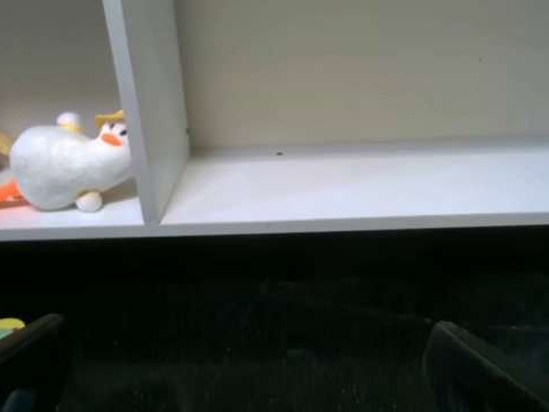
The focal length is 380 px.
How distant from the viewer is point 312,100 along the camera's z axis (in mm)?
461

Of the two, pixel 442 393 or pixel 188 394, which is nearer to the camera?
pixel 442 393

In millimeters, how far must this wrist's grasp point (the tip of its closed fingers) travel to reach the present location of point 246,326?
239

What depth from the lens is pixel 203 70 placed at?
44.1 centimetres

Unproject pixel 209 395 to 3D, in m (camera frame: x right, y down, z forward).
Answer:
(-0.047, 0.137, 0.265)

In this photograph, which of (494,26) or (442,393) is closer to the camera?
(442,393)

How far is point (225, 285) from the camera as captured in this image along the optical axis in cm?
37.2

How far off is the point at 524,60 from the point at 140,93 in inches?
17.17

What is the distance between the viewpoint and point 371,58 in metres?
0.444

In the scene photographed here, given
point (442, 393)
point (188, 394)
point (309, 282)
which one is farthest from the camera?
point (309, 282)

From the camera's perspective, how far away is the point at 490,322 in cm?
33.0

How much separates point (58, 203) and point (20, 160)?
1.86 inches

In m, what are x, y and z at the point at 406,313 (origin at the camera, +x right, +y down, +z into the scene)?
(0.117, 0.095, 0.339)

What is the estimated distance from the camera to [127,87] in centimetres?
26.7

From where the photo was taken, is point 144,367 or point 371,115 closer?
point 144,367

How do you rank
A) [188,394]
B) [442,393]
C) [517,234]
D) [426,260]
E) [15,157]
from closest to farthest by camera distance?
1. [442,393]
2. [188,394]
3. [15,157]
4. [426,260]
5. [517,234]

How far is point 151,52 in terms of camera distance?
315 millimetres

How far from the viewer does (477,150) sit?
45.2 centimetres

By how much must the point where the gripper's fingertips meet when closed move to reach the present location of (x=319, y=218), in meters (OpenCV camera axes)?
(0.044, -0.021, 0.217)

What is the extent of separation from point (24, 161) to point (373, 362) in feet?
1.084

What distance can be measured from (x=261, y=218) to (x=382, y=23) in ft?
0.902

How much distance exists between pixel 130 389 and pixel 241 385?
0.082m

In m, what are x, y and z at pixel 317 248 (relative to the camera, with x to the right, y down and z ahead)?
(0.047, 0.048, 0.423)

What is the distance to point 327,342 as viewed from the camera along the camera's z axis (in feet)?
1.018

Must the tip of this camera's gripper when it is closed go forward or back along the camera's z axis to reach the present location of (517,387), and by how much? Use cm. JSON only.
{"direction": "back", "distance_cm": 2.8}

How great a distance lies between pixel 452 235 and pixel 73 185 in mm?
398

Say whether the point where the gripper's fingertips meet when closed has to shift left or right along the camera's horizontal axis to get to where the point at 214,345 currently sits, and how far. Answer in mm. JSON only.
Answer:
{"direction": "left", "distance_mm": 43}
